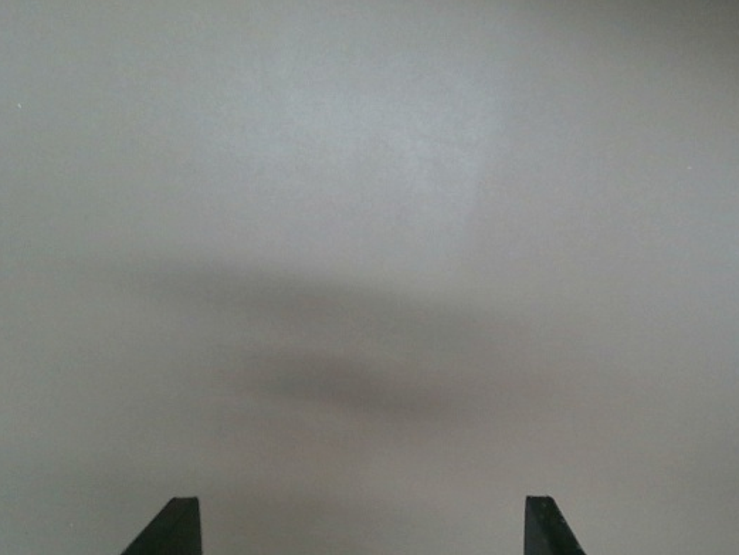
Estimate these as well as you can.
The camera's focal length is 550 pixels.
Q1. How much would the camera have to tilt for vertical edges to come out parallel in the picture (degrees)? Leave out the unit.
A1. 81

